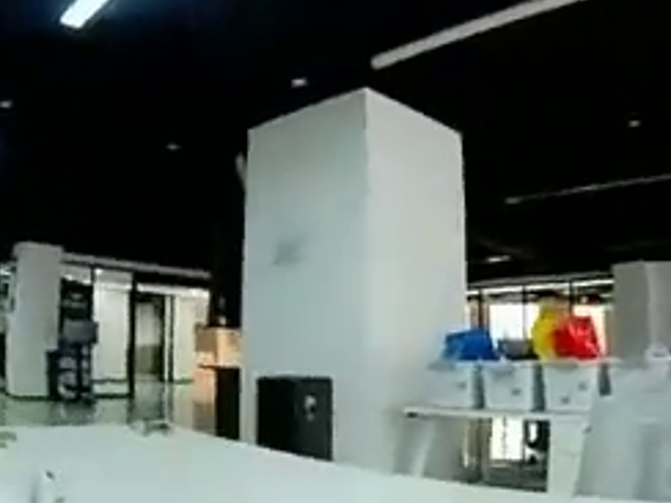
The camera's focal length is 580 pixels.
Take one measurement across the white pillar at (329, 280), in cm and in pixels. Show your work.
Real size ≈ 139.6 cm
Edge pixels: (243, 280), (463, 280)
Size in the image = 463 - 243 = 220 px
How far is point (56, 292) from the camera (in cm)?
670.7
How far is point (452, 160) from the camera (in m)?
3.803
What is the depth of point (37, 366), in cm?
644.8
